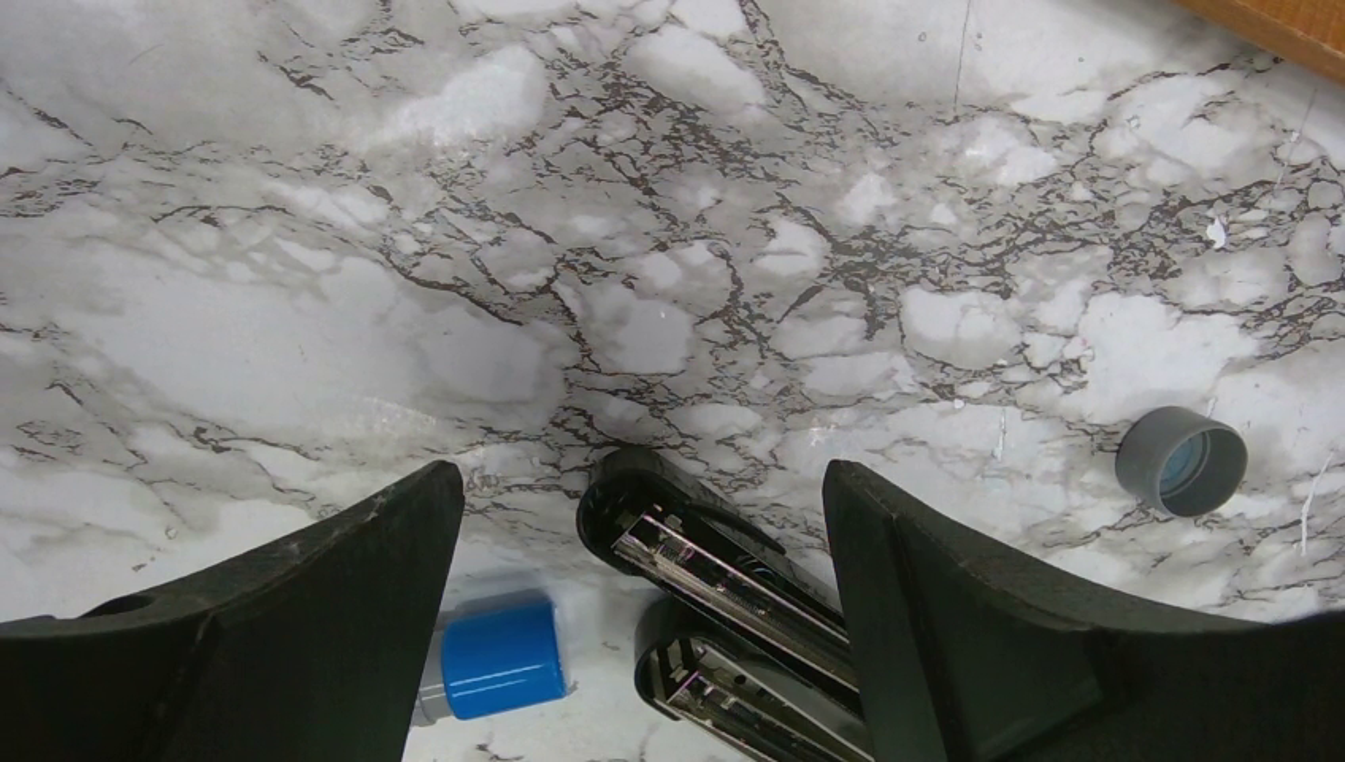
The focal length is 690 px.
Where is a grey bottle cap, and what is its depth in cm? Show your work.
Position in the image: (1184, 453)
Endpoints: (1123, 438), (1237, 485)
Size in pixels = √((1237 - 1123)² + (485 - 438)²) = 123 px
Physical size ≈ 3.7 cm
Depth = focal length × physical size / size in pixels = 690 × 3.7 / 123 = 20.8 cm
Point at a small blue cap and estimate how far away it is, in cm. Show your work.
Position in the image: (501, 651)
Endpoints: (443, 673), (558, 649)
Size in pixels = √((558 - 443)² + (673 - 649)²) = 117 px
Physical size ≈ 3.1 cm
Depth = focal length × physical size / size in pixels = 690 × 3.1 / 117 = 18.3 cm
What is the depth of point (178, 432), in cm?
17.7
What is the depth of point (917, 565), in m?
0.097
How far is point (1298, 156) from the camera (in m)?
0.200
